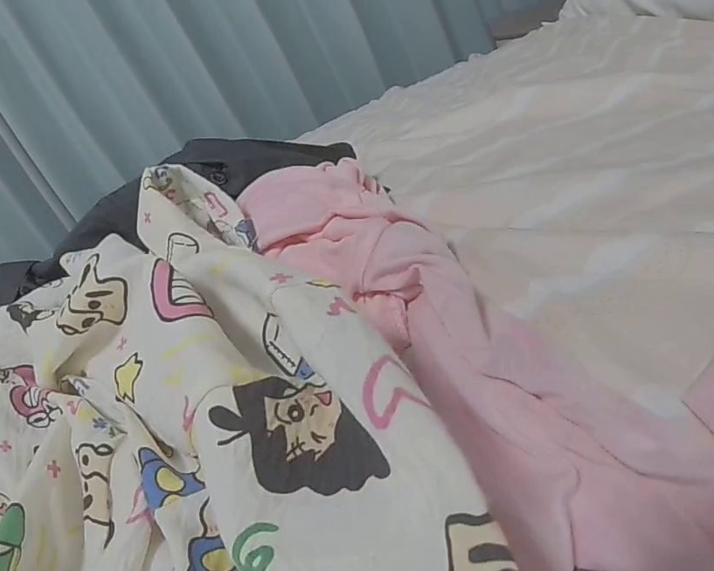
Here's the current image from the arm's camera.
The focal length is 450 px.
<question>The spot at pixel <3, 307> from the spot at pixel <259, 280>, distance?
A) 89 mm B) 190 mm C) 407 mm</question>
<answer>B) 190 mm</answer>
<question>What's the z-distance of the spot at pixel <177, 293> from the camera?
A) 88 mm B) 311 mm C) 165 mm</question>
<answer>C) 165 mm</answer>
<question>Need depth of the spot at pixel <25, 535> from the camera.
A) 144 mm B) 309 mm</question>
<answer>A) 144 mm</answer>
